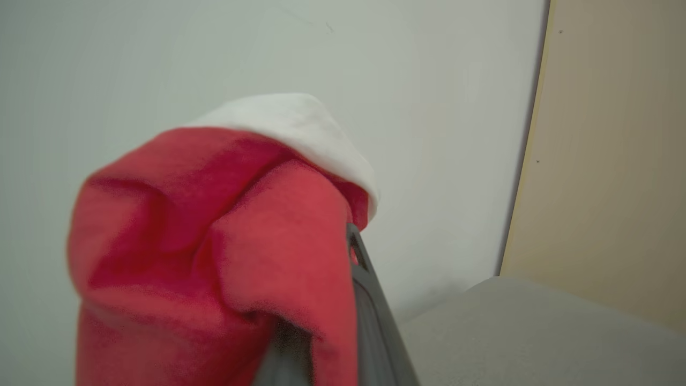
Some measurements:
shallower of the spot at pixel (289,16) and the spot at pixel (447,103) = The spot at pixel (289,16).
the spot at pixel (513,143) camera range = 74.4 cm.
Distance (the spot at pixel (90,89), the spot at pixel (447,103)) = 56.2 cm.
